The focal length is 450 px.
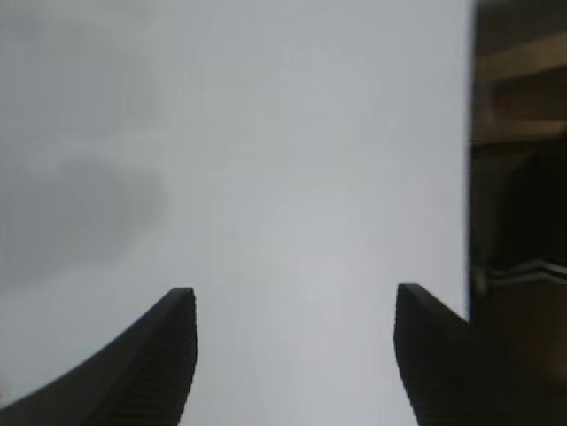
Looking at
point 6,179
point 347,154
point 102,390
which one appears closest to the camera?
point 102,390

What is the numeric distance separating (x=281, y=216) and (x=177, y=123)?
0.089 meters

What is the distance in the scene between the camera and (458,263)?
1.122ft

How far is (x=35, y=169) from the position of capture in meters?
0.263

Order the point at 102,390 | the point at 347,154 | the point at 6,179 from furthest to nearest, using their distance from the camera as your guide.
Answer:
the point at 347,154, the point at 6,179, the point at 102,390

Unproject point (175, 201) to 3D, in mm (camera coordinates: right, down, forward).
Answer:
(-69, -1, 284)

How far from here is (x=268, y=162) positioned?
0.299m

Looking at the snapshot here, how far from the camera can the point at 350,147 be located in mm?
313

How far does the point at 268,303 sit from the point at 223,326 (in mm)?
33

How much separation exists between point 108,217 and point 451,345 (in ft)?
0.771

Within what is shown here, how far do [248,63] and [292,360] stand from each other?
199 mm

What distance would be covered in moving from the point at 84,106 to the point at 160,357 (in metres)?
0.215

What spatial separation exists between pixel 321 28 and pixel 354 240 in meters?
0.144

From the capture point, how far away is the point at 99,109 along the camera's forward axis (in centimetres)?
27.0

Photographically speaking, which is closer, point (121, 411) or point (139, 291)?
point (121, 411)

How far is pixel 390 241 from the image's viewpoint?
0.326 meters

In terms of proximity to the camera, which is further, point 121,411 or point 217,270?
point 217,270

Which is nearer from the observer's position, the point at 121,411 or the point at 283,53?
the point at 121,411

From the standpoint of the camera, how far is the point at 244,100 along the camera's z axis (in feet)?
0.958

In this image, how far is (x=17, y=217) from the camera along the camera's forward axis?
262mm

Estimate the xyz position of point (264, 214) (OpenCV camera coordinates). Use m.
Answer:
(-0.014, 0.007, 0.300)

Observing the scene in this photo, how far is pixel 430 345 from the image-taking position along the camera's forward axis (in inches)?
3.67

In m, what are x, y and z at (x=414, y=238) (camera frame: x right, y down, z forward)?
(0.093, 0.026, 0.331)
